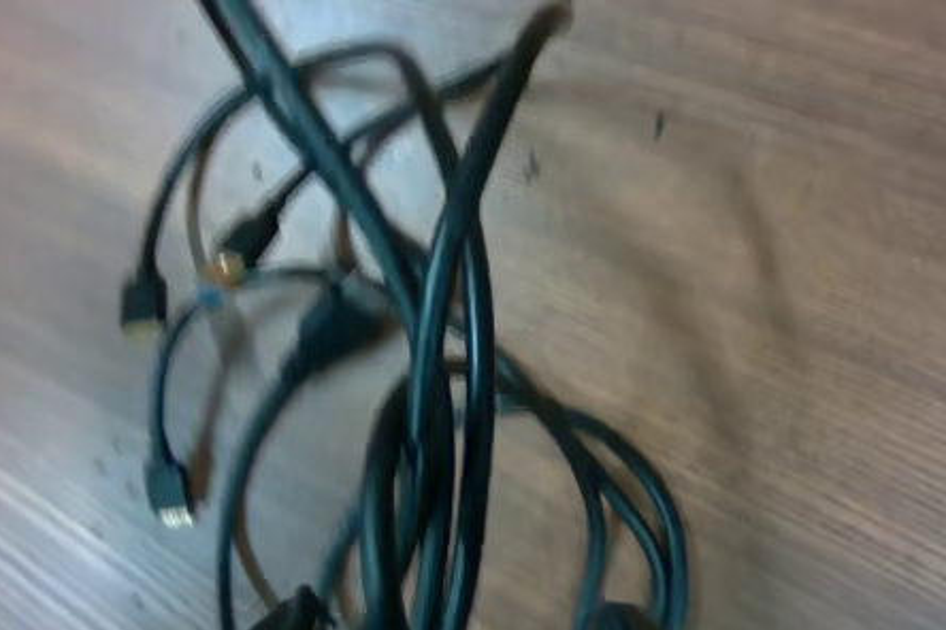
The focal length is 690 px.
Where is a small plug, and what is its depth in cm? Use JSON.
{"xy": [167, 475], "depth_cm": 27.3}
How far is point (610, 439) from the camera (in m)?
0.23
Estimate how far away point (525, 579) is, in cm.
23.6
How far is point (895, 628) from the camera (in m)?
0.20
